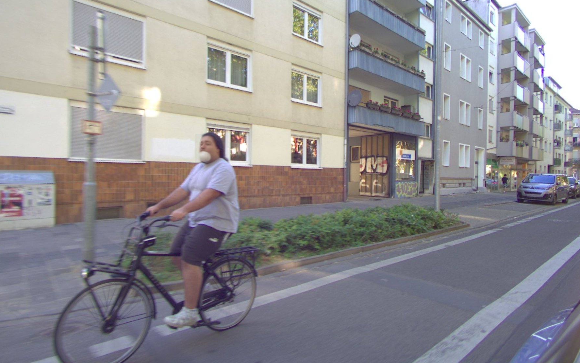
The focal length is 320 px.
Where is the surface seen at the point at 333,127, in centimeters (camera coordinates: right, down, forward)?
(207, -249, 1560)

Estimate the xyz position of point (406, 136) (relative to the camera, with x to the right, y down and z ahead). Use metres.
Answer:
(7.34, -2.74, 20.48)

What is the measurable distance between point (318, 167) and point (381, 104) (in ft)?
17.6

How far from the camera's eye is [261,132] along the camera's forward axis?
12.8 meters

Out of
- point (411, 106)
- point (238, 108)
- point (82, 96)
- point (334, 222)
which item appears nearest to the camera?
point (334, 222)

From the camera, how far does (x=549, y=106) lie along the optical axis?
47.1m

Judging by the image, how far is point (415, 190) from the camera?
21193 millimetres

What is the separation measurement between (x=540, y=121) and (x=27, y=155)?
46.5 meters

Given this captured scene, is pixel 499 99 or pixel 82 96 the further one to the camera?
pixel 499 99

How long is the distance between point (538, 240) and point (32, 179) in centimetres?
1248

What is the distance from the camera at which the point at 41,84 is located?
8.00 meters

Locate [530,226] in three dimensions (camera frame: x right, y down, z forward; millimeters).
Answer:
(7638, 1390, 10557)

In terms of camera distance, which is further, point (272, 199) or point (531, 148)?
point (531, 148)

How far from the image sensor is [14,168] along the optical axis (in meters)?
7.71

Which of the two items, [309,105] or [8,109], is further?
[309,105]

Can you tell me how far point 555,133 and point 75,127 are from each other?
6246 cm

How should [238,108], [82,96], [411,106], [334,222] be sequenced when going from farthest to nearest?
1. [411,106]
2. [238,108]
3. [82,96]
4. [334,222]

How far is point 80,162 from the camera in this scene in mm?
8623

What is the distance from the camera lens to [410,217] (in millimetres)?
9214

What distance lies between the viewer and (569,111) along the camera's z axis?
59.3m

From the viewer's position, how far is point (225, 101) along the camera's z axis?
1160 centimetres

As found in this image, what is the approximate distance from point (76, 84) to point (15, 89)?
1314 mm

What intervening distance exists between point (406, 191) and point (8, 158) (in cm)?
1910
